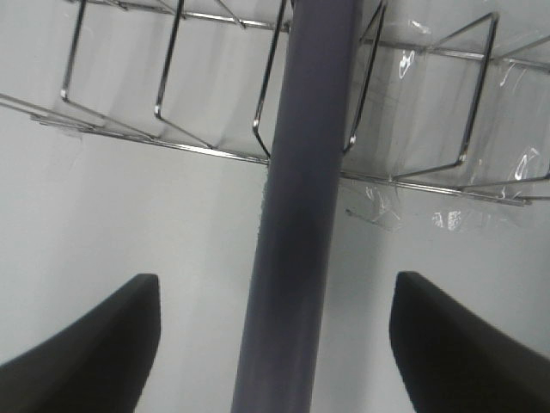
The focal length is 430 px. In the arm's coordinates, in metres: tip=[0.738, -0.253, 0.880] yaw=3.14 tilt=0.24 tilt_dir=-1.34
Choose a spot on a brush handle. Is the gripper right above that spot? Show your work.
Brush handle: pixel (301, 216)
Going straight down, the gripper lands at: (279, 249)
Error right in the picture ≈ 0.008 m
Error up in the picture ≈ 0.013 m
Picture right, in the arm's axes = (cos(yaw), sin(yaw)) = (cos(3.14), sin(3.14)) = (-1.000, 0.002)
Picture up, in the arm's axes = (-sin(yaw), cos(yaw)) = (-0.002, -1.000)
Move = error right × picture right + error up × picture up = 0.008 × (-1.000, 0.002) + 0.013 × (-0.002, -1.000) = (-0.008, -0.013) m
Target = tip + move = (0.738, -0.253) + (-0.008, -0.013) = (0.730, -0.266) m
Distance to move = √((-0.008)² + (-0.013)²) = 0.015 m
Lined up (within 0.02 m)? 0.015 < 0.02, so yes
